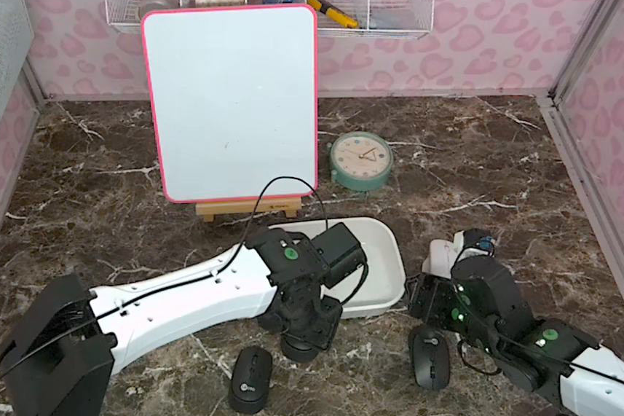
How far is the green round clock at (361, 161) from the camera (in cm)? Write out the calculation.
Edges: (361, 131), (361, 191)
Real size ≈ 12.5 cm
Size in pixels = 191 − 131 = 60 px
Focal length ≈ 540 px
Depth = focal length × real size ÷ size in pixels = 540 × 12.5 ÷ 60 = 112.5 cm
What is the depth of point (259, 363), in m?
0.846
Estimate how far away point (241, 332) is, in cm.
89.6
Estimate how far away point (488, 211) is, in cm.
104.0
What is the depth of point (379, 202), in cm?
105.5
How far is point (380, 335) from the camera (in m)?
0.887
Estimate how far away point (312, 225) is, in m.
0.939
